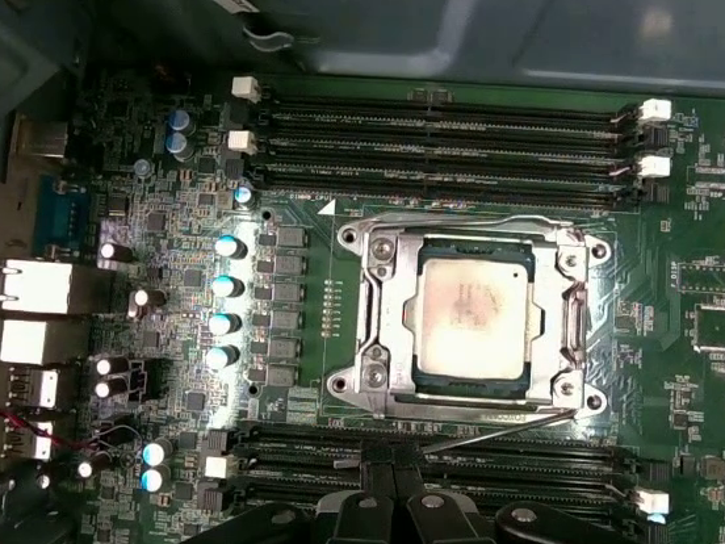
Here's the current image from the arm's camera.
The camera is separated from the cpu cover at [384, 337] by 189 mm.
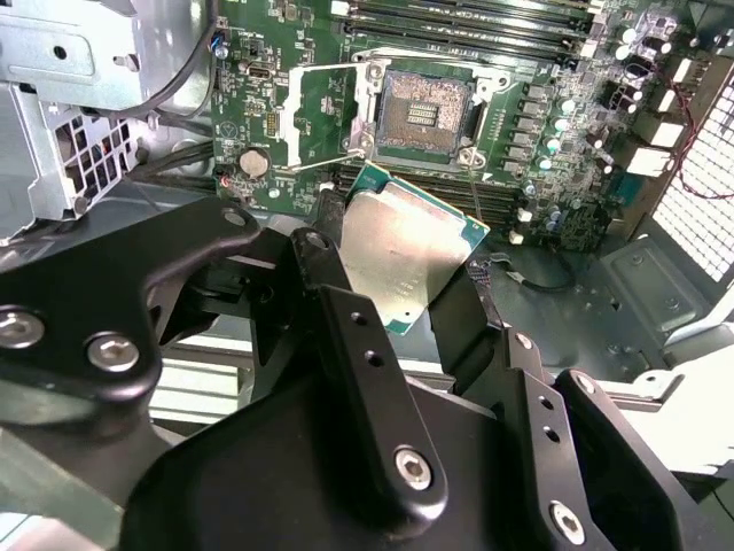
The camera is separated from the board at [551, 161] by 323 mm.
